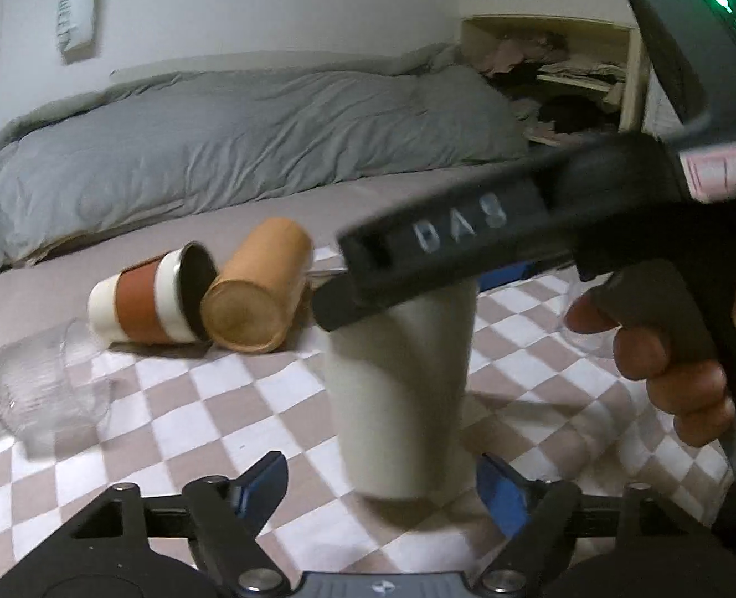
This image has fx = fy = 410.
The grey duvet at (217, 142) or the brown-banded white cup at (154, 305), farther from camera?
=> The grey duvet.
what is distance of pixel (707, 319) to the camera
Report lengths in centimeters.
=> Approx. 8.8 centimeters.
How far into the scene is the checkered cloth at (173, 402), counting from the camera? Report lengths in centimeters.
=> Approx. 25.7 centimeters.
how far is it the tan cylinder cup at (256, 297) to the checkered cloth at (173, 402)
Report lengths in centimeters.
=> Approx. 9.4 centimeters.
Tell me if the tan cylinder cup at (256, 297) is beyond 40 centimeters from the camera. True or false?
=> False.
What distance is the cream metal cup at (403, 391) from the camera at? Report lengths in centimeters.
=> Approx. 13.8 centimeters.
Which has the larger distance to the camera, pixel (503, 59) or pixel (495, 324)?
=> Pixel (503, 59).
